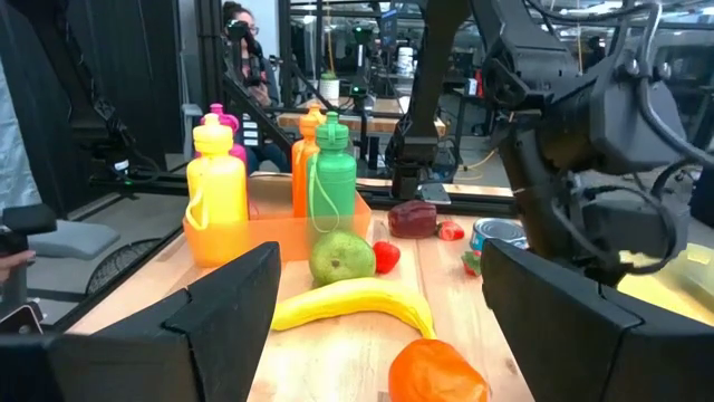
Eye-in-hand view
Is it the strawberry at x=387, y=252 or the banana that is closer to the gripper's fingertips?
banana

Is the green pear-like fruit at x=343, y=260 placed to the left of the hand?
Yes

To increase the distance from the green pear-like fruit at x=343, y=260, which vertical direction in the image should the gripper take?
up

